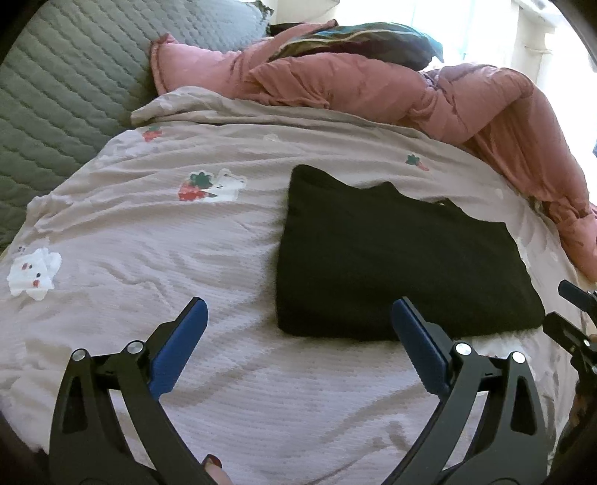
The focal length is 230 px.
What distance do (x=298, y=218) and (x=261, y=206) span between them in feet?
0.20

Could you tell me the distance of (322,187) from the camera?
0.29 m

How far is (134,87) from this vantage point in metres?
0.41

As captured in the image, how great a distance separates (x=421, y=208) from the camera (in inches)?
12.47

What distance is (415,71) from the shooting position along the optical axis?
47.6 centimetres

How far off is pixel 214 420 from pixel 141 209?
253 mm

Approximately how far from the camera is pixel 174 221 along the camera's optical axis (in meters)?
0.25

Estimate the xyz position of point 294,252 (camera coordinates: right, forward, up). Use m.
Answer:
(-0.003, 0.216, -0.013)

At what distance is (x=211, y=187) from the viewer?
297 mm

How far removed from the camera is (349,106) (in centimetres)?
48.0

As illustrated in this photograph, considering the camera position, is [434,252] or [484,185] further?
[484,185]

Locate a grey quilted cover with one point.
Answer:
(63, 90)

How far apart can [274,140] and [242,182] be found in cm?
16.1

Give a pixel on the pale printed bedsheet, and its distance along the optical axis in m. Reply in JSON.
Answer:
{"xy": [157, 239], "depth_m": 0.225}

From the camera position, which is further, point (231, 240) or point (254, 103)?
point (254, 103)

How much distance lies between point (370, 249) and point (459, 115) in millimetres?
518

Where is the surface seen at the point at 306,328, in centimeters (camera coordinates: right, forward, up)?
(0.7, 17.1, -7.1)

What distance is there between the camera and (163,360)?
6.3 centimetres
